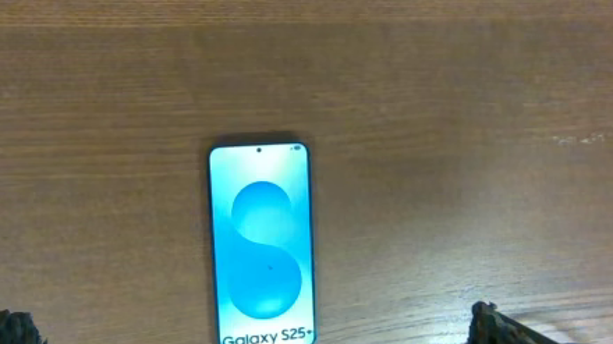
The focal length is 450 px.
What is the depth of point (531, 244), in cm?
38.9
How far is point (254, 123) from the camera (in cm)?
33.4
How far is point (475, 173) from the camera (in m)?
0.373
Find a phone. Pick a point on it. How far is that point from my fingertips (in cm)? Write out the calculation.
Where the fingertips would meet: pixel (252, 336), depth ≈ 9.5 cm
Phone: pixel (261, 191), depth ≈ 32.8 cm
Forward = object depth − fingertip depth = 32.8 − 9.5 = 23.3 cm
Right of the fingertips ≈ 0.4 cm
Down from the fingertips ≈ -2.3 cm
Distance = √(forward² + right² + down²) = √(23.3² + 0.4² + (-2.3)²) = 23.4 cm
